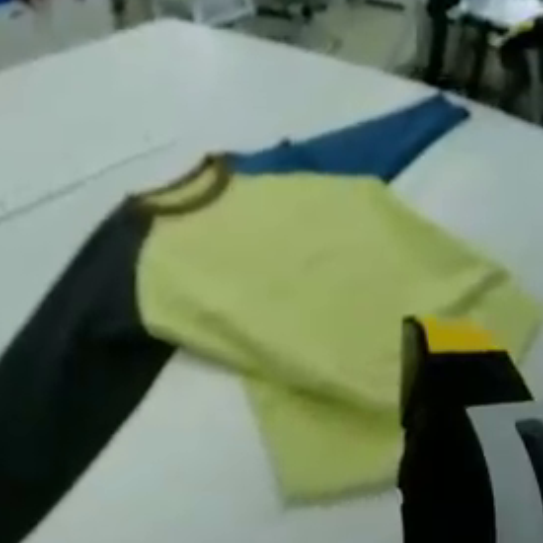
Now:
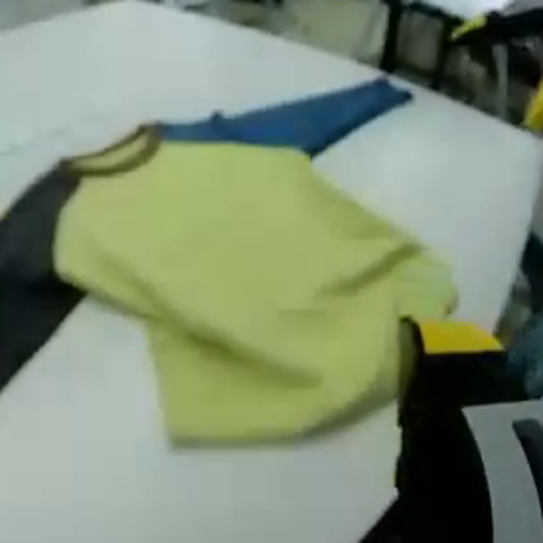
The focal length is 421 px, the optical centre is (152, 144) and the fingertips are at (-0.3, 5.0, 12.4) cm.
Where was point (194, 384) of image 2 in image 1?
[304, 440]
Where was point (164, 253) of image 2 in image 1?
[253, 298]
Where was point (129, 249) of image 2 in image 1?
[215, 295]
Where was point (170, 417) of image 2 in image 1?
[281, 475]
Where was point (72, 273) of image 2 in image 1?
[158, 326]
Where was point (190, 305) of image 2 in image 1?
[291, 355]
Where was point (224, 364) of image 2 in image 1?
[330, 415]
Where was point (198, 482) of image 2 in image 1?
[314, 539]
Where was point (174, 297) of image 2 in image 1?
[270, 346]
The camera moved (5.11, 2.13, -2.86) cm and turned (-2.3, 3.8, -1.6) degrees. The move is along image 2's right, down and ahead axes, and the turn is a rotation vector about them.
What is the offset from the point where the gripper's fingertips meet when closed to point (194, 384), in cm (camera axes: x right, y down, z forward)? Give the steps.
In image 1: (304, 440)
Lens distortion: too large to triangulate
Depth by eye ≈ 26.1 cm
Right of the camera ≈ 2.9 cm
Down from the camera ≈ 17.0 cm
From the fingertips = (right, down, depth) − fingertips = (2.9, 17.0, 26.1) − (-0.3, 5.0, 12.4) = (3.2, 12.0, 13.7) cm
If I closed now, would that point be between the fingertips? no
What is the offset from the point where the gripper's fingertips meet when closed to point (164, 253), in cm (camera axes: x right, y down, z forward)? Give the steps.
In image 1: (253, 298)
Lens distortion: too large to triangulate
Depth by eye ≈ 37.3 cm
Right of the camera ≈ 1.1 cm
Down from the camera ≈ 9.9 cm
From the fingertips = (right, down, depth) − fingertips = (1.1, 9.9, 37.3) − (-0.3, 5.0, 12.4) = (1.4, 4.9, 24.9) cm
If I closed now, would that point be between the fingertips? no
